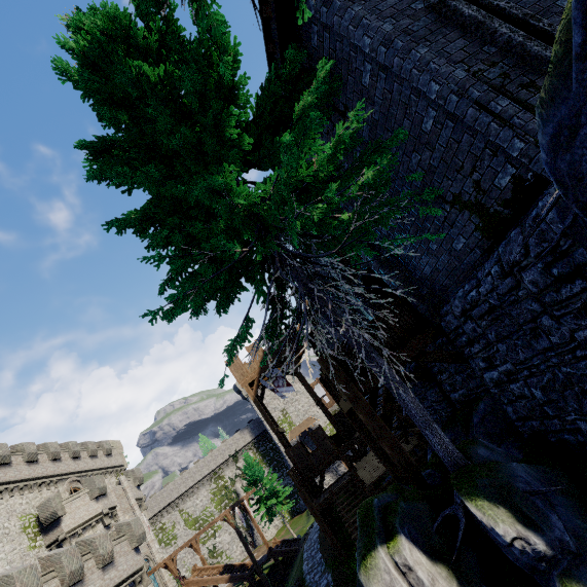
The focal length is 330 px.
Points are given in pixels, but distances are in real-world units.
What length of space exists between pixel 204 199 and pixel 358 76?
164 inches

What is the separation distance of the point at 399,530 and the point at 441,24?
7.84 meters

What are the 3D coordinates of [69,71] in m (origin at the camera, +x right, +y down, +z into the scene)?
(-4.44, -4.39, 6.64)

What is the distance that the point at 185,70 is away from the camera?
13.8 feet

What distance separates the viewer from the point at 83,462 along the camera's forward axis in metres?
36.9

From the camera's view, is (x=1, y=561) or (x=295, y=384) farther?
(x=295, y=384)

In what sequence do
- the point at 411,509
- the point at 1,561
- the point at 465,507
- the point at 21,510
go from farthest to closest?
the point at 21,510
the point at 1,561
the point at 411,509
the point at 465,507

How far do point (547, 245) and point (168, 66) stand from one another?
7161 millimetres

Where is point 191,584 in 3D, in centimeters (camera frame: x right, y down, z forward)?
(-902, 2586, 2856)

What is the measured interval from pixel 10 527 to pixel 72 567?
12.8m

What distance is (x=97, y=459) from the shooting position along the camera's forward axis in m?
39.2

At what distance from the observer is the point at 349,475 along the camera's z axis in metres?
17.7

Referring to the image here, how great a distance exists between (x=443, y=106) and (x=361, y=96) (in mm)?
1951

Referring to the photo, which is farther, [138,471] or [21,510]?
[138,471]

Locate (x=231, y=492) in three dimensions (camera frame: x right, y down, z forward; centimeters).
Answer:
(-1029, 3346, 5422)

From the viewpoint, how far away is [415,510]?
529 cm

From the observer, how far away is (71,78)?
6722mm

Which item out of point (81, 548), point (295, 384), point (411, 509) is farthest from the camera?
point (295, 384)

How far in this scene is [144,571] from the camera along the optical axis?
77.0 feet

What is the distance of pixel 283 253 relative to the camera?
5911mm

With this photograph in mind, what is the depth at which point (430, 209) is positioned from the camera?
442 cm

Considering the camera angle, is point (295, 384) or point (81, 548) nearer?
point (81, 548)

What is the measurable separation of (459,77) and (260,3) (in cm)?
1043
